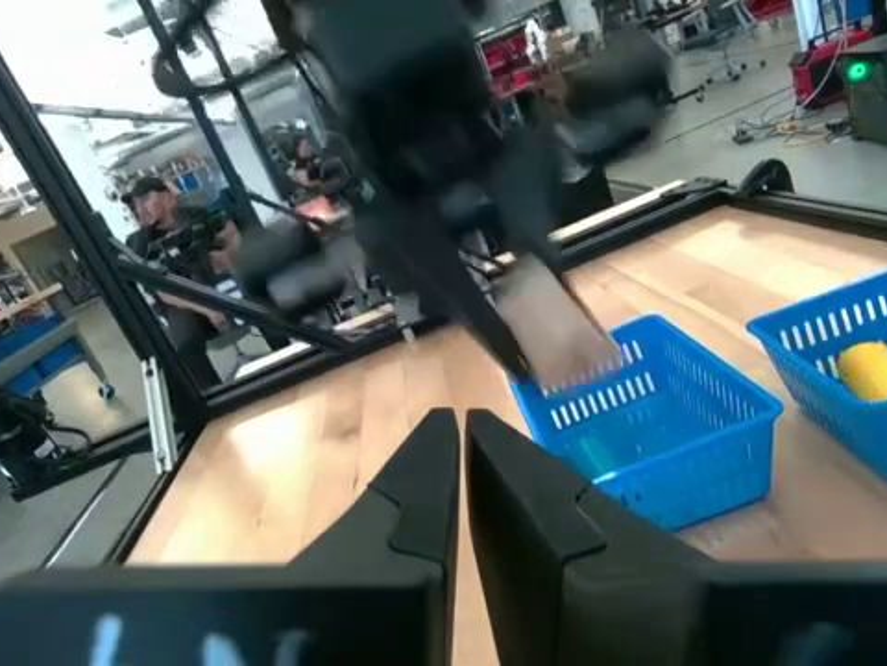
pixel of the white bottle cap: not in the image
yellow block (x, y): 876,370
